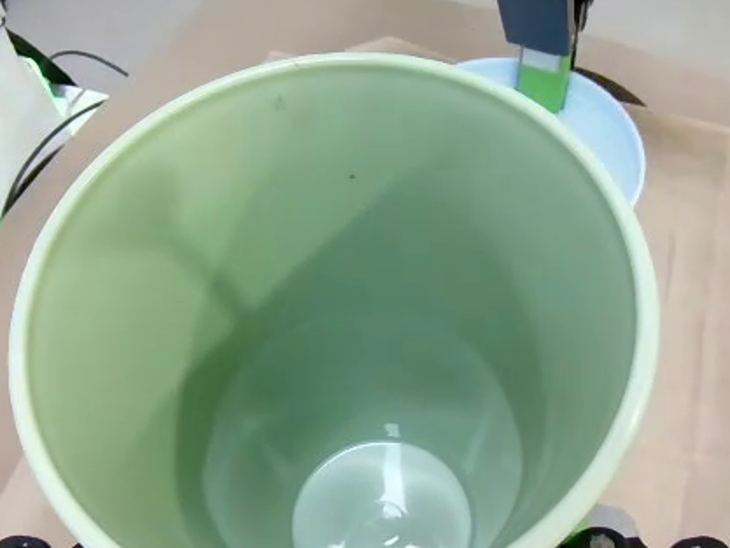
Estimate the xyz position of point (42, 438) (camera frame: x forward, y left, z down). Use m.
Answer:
(0.078, 0.044, 0.023)

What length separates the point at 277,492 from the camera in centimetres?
16.6

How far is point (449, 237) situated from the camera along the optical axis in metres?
0.128

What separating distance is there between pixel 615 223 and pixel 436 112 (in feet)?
0.128

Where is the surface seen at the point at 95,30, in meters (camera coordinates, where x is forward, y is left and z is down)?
(1.986, 0.947, -0.857)

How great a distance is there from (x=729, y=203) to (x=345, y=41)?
0.271m

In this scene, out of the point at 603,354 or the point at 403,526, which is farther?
the point at 403,526

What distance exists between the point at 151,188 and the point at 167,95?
0.326 m

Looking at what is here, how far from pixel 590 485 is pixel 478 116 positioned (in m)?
0.065

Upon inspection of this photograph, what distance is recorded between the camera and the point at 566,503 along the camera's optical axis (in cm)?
6.7

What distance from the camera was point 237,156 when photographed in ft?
0.385

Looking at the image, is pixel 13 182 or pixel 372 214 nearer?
pixel 372 214

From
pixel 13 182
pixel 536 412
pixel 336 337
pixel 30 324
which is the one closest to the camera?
pixel 30 324

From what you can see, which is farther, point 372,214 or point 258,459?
point 258,459

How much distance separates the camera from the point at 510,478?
14.5cm

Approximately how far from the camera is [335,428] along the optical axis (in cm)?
17.5

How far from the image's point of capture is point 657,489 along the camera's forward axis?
0.238 meters

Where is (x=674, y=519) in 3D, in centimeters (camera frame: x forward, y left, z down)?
(23.0, -12.9, 10.2)

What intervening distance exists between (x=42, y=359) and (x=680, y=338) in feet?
0.899

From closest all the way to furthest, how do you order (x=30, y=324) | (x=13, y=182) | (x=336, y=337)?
(x=30, y=324) < (x=336, y=337) < (x=13, y=182)

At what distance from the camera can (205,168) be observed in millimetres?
115

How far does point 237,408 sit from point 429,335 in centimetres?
4.9

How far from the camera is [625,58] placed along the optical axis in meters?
0.398
